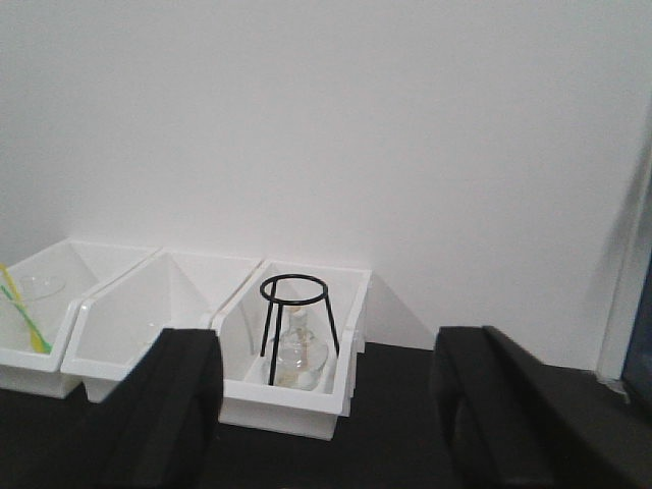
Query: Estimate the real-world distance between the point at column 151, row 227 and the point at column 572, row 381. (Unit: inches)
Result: 24.3 inches
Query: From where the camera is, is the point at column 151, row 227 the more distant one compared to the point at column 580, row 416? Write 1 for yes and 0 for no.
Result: 1
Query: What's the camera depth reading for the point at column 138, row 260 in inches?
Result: 27.9 inches
